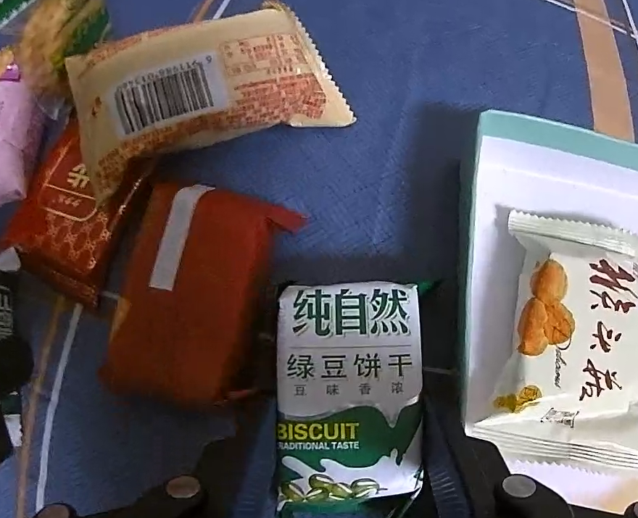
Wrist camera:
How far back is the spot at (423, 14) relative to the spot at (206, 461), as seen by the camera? 11.4 cm
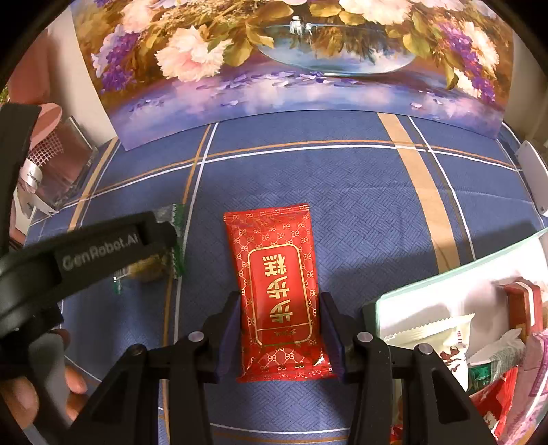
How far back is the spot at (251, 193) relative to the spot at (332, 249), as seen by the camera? 2.8 cm
